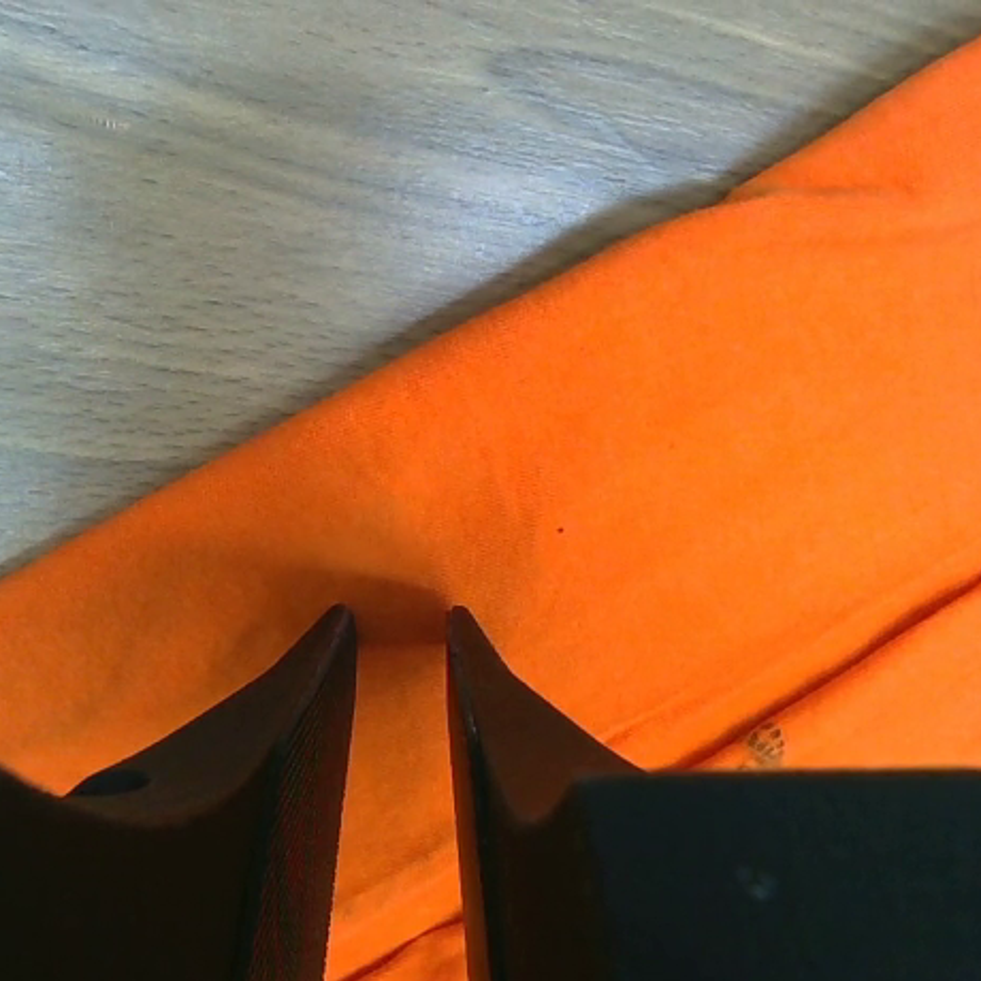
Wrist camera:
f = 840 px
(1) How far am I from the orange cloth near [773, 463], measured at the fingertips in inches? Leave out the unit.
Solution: 3
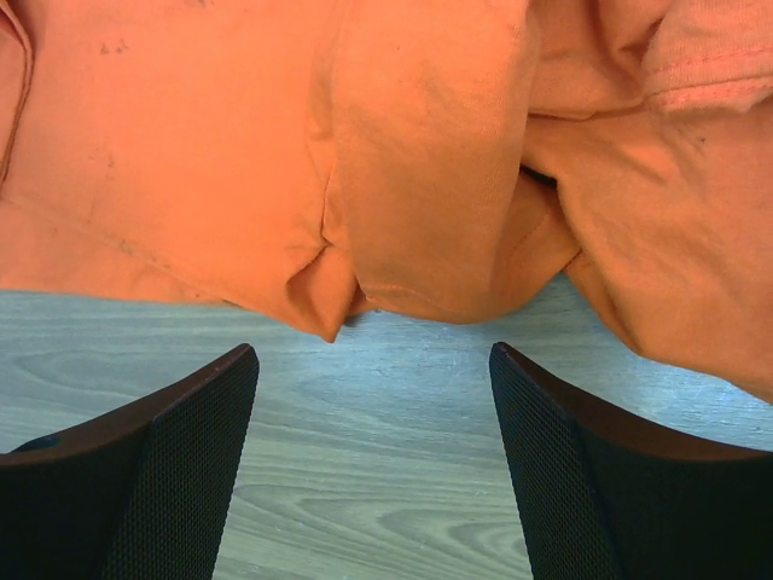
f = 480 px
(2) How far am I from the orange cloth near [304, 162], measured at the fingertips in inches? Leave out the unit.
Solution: 4
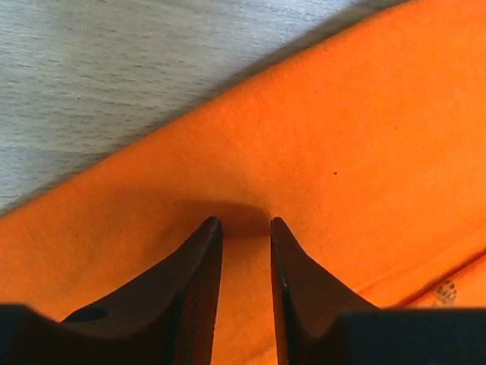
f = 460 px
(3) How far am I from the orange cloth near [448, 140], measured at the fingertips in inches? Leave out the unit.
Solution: 3
